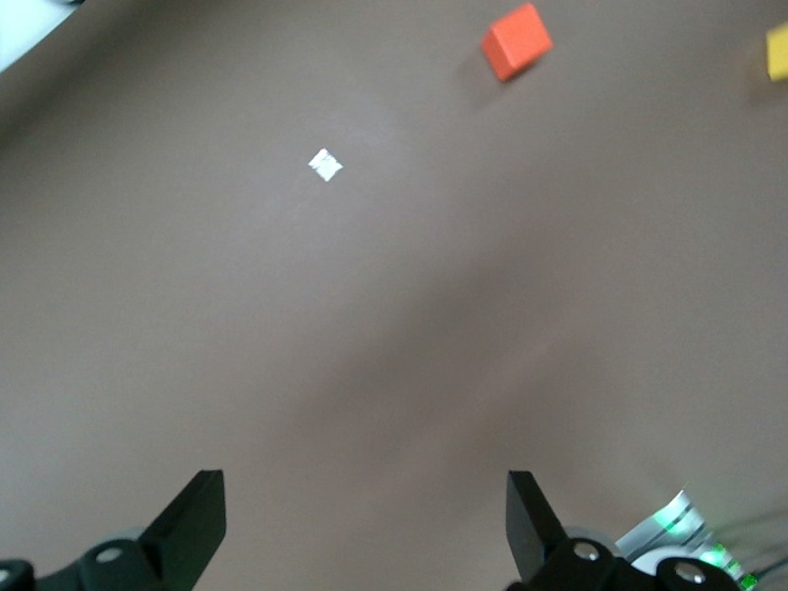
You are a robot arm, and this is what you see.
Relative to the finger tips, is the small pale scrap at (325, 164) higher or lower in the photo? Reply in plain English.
In the photo, the small pale scrap at (325, 164) appears higher than the finger tips.
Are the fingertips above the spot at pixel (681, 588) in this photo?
Yes.
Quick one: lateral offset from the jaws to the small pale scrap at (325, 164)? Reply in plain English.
Should be 7.3 centimetres left.
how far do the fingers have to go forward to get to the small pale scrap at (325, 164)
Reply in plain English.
40.0 centimetres more.
